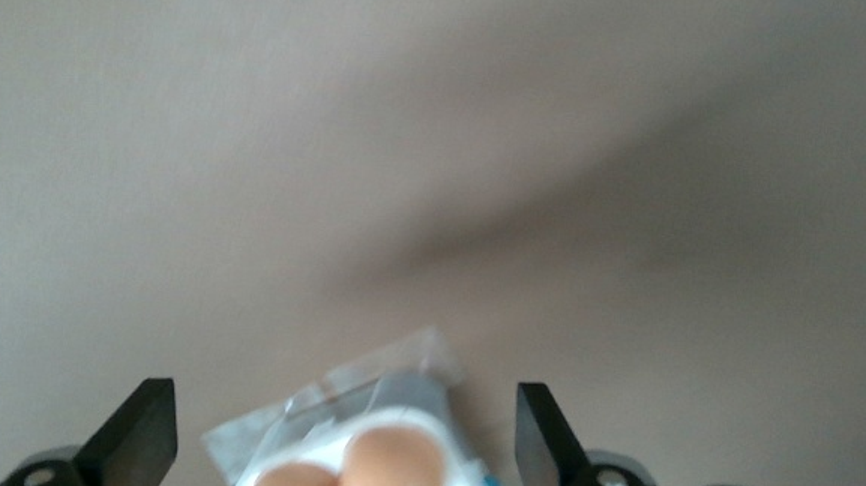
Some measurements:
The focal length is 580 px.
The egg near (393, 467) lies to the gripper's right.
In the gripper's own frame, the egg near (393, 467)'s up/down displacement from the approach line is 5 centimeters down.
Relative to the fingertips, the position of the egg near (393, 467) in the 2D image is lower.
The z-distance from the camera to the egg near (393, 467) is 22 centimeters.
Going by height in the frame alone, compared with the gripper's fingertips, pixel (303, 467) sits lower.
